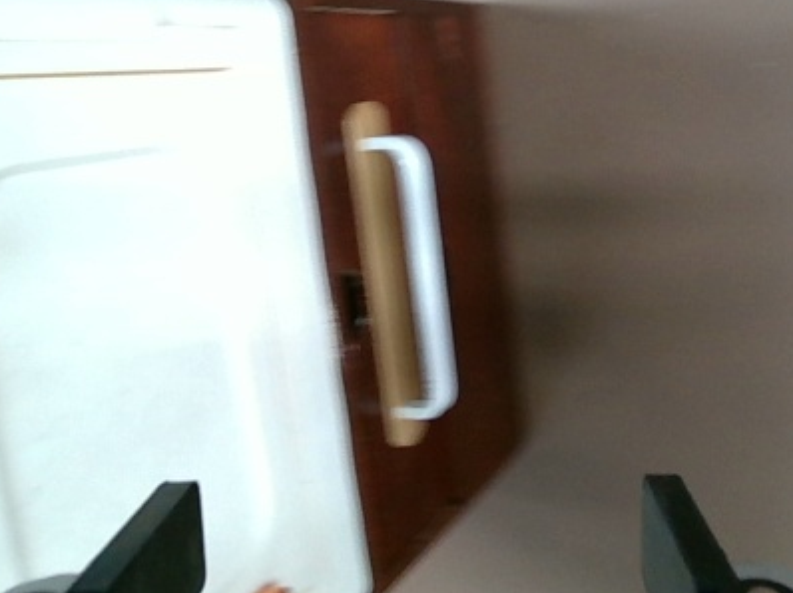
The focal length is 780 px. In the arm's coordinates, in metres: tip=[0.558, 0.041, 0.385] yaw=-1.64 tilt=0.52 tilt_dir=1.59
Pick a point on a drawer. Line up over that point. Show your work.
Drawer: pixel (469, 219)
Going straight down, the gripper lands at: (754, 176)
Offset right in the image ≈ -0.183 m
Offset up in the image ≈ -0.038 m
Image right, in the arm's axes = (cos(yaw), sin(yaw)) = (cos(-1.64), sin(-1.64)) = (-0.069, -0.998)
Image up, in the arm's axes = (-sin(yaw), cos(yaw)) = (0.998, -0.069)
Move = offset right × image right + offset up × image up = -0.183 × (-0.069, -0.998) + (-0.038) × (0.998, -0.069) = (-0.025, 0.185) m
Target = tip + move = (0.558, 0.041) + (-0.025, 0.185) = (0.533, 0.226) m
Length of the move = √((-0.025)² + 0.185²) = 0.187 m
Lined up already (within 0.02 m)? 0.187 ≥ 0.02, so no
